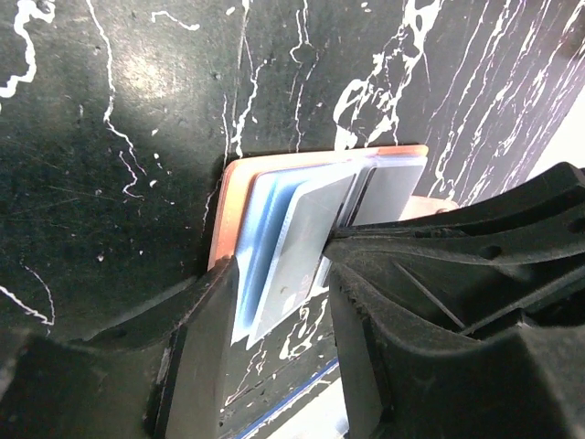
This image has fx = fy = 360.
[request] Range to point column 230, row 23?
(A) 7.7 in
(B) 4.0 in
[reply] (B) 4.0 in
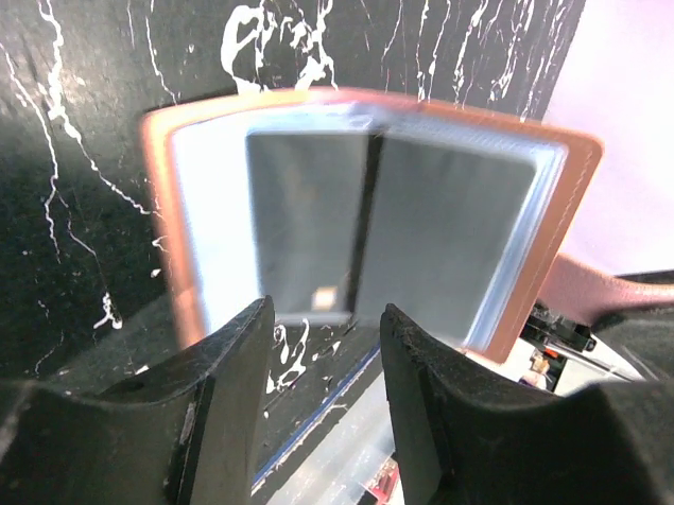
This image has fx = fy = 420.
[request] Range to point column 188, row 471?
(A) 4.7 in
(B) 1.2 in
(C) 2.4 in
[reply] (C) 2.4 in
